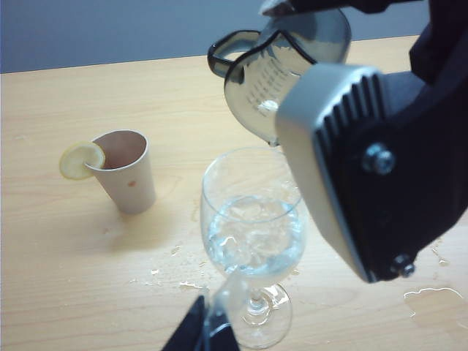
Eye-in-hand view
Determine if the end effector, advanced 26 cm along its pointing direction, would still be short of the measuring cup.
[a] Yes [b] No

b

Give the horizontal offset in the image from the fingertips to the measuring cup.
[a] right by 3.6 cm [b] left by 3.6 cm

a

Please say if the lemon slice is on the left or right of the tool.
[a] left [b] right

a

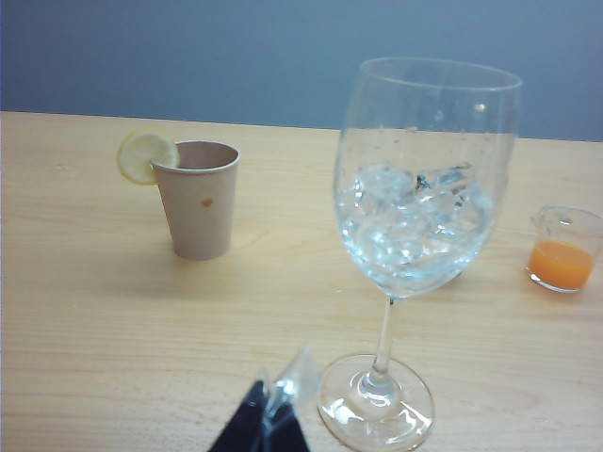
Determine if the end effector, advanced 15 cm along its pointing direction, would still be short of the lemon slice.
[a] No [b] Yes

b

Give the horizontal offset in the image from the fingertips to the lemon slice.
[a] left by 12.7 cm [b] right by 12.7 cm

a

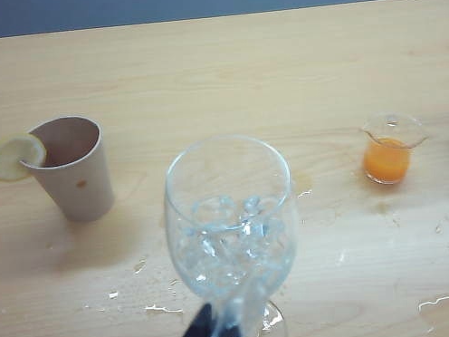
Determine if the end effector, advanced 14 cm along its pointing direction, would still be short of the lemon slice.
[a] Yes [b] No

a

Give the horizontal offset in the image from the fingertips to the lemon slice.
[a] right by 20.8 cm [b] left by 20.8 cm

b

